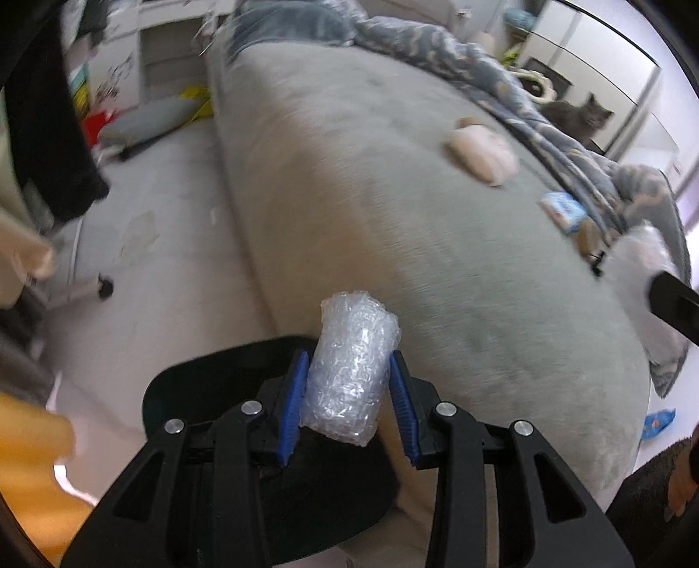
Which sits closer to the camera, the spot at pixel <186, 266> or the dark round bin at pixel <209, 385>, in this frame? dark round bin at pixel <209, 385>
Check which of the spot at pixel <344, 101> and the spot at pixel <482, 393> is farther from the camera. spot at pixel <344, 101>
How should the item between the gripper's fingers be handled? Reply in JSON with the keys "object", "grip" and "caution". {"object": "bubble-wrapped item", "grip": "hold it gently but securely around the sides", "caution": "avoid squeezing hard or dropping it, as the contents may be fragile"}
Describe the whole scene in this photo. A gripper with blue-lined fingers is holding something in bubble wrap over a dark, rounded shape on the floor of a room. Beside it is a bed with a plain greyish cover, a patterned blanket and a few small items on top. A grey cat is at the far side of the bed, and white furniture stands in the background.
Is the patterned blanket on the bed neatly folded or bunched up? The patterned blanket is bunched up along the side of the bed.
